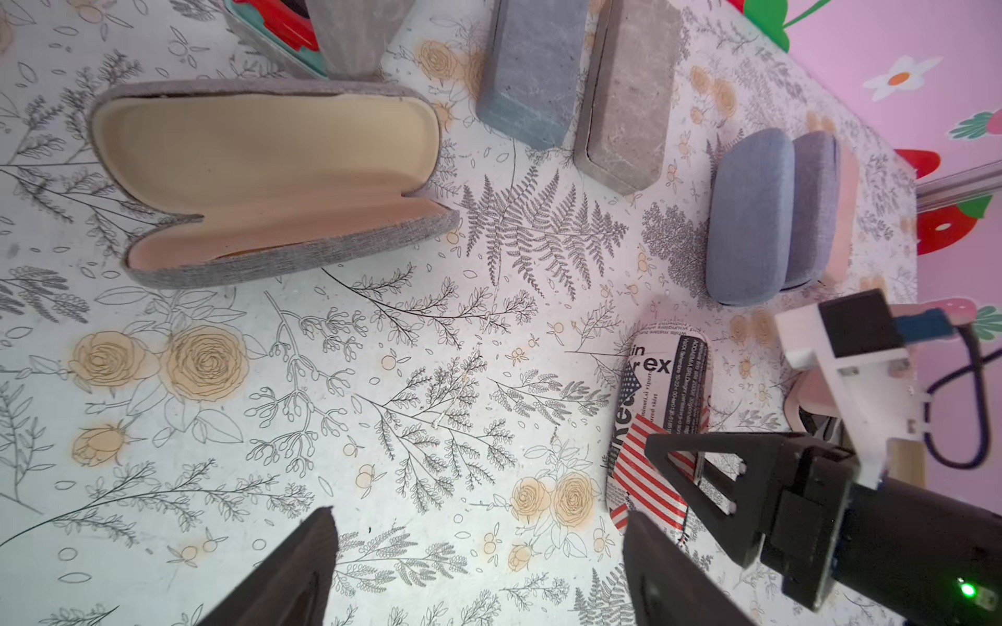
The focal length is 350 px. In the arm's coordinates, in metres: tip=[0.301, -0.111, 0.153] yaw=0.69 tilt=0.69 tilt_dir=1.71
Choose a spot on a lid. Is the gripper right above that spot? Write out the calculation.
Lid: at (287, 161)
Spot straight below the gripper: (400, 431)
Error right in the image: about -0.069 m
Error up in the image: about 0.145 m
Image right, in the arm's axes = (cos(yaw), sin(yaw)) = (cos(0.69), sin(0.69)) = (0.771, 0.637)
Image up, in the arm's axes = (-sin(yaw), cos(yaw)) = (-0.637, 0.771)
Move = error right * image right + error up * image up = -0.069 * (0.771, 0.637) + 0.145 * (-0.637, 0.771) = (-0.146, 0.068) m
New position = tip + move = (0.301, -0.111) + (-0.146, 0.068) = (0.155, -0.043) m
Distance to move = sqrt((-0.146)^2 + 0.068^2) = 0.161 m
Lined up (within 0.02 m)? 0.161 >= 0.02, so no
